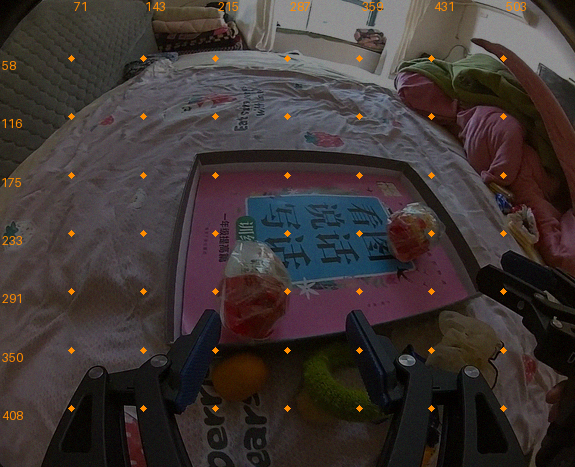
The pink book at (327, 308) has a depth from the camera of 18.4 cm.
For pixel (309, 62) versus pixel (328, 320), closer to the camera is pixel (328, 320).
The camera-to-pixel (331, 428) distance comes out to 12.0 cm.
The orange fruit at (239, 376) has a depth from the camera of 12.2 cm.
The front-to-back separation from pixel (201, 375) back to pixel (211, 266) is 12.2 cm.
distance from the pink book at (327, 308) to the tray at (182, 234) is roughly 14.2 cm
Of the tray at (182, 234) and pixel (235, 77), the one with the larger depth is pixel (235, 77).
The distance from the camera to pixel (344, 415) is 9.8 cm.
